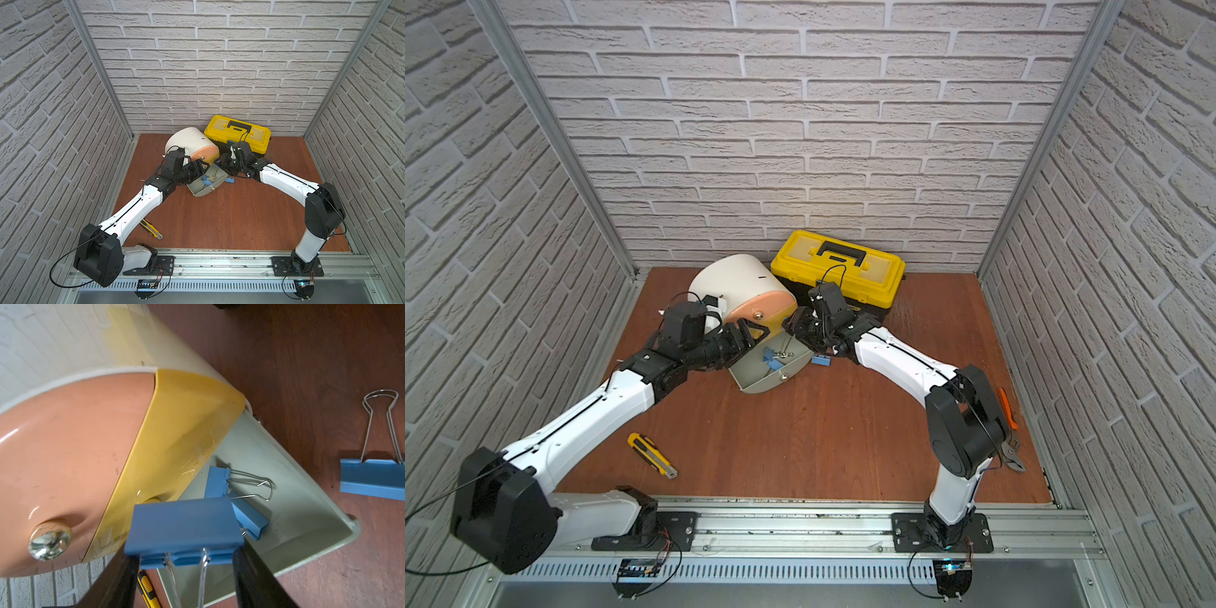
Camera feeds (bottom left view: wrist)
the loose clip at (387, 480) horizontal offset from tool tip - 15.8 cm right
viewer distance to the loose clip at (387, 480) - 14.4 cm
